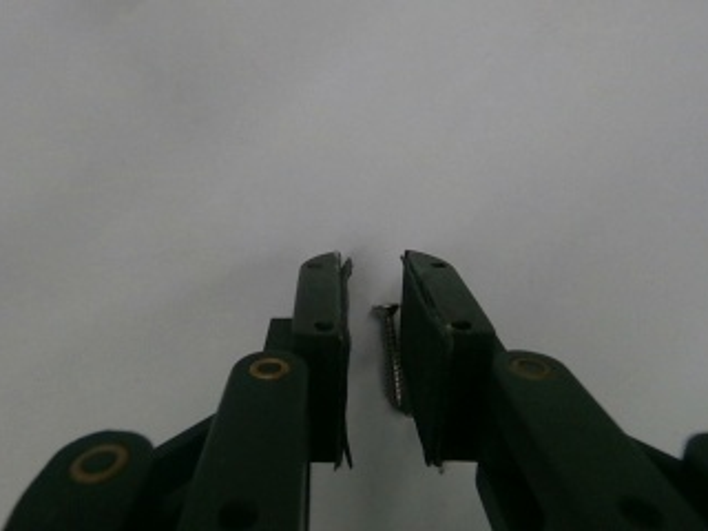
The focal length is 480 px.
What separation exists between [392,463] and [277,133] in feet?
0.272

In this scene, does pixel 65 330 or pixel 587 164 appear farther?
pixel 587 164

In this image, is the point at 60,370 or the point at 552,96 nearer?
the point at 60,370

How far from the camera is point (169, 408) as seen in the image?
105 millimetres

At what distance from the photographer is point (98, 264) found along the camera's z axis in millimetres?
108

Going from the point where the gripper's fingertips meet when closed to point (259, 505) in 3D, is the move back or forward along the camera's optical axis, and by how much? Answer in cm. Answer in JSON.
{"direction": "back", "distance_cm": 6.5}

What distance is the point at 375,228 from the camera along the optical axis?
0.117m

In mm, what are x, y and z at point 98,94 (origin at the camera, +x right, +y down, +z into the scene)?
(-63, -42, 114)

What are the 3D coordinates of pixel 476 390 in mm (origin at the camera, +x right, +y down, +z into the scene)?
(18, 19, 74)

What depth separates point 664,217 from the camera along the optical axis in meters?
0.128

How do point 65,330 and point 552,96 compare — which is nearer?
point 65,330

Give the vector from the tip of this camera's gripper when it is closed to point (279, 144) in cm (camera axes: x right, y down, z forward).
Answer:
(-2.1, -3.7, 0.4)

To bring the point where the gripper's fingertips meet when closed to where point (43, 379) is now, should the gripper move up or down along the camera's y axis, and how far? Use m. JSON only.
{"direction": "down", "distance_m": 0.018}

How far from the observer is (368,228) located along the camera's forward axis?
0.117m

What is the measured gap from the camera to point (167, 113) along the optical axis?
116 mm

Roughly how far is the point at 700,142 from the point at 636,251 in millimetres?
36

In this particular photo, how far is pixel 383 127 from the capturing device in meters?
0.122

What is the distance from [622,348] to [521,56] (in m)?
0.079

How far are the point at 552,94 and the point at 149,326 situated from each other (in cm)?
11.7

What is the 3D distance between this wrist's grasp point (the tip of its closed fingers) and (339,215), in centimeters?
2.1

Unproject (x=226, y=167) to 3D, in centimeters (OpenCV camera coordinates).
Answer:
(-3.1, -2.4, 11.5)

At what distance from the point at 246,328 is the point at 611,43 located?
4.86 inches

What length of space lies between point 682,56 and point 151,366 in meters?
0.160

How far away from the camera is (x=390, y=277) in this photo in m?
0.116

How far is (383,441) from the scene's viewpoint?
0.110 meters
